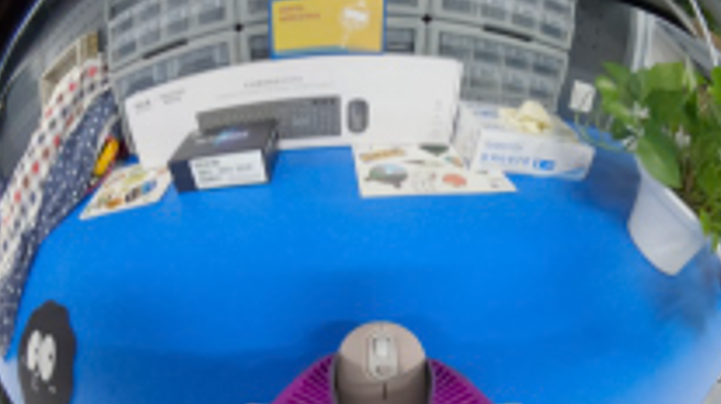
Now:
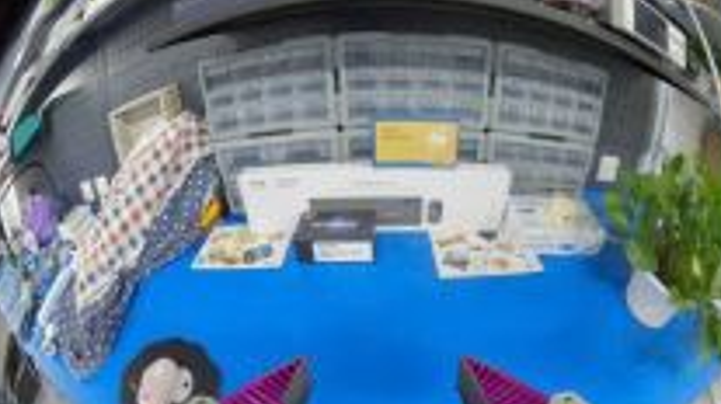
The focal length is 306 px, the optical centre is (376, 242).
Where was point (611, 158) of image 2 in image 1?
[584, 85]
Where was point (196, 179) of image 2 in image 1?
[92, 117]
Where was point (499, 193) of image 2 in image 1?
[447, 90]
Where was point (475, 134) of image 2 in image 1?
[411, 21]
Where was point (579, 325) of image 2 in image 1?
[577, 264]
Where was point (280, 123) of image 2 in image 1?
[175, 35]
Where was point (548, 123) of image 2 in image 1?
[508, 16]
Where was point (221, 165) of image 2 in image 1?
[116, 97]
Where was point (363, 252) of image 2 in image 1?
[253, 167]
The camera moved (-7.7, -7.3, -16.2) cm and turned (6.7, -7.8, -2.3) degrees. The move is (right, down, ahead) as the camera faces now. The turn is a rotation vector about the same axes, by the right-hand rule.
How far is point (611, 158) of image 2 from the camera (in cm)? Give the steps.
Match in image 1: (584, 85)
Lens distortion: too large to triangulate
Estimated depth ~ 71.9 cm
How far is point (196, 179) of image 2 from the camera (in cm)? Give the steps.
Match in image 1: (92, 117)
Lens distortion: too large to triangulate
Estimated depth ~ 58.4 cm
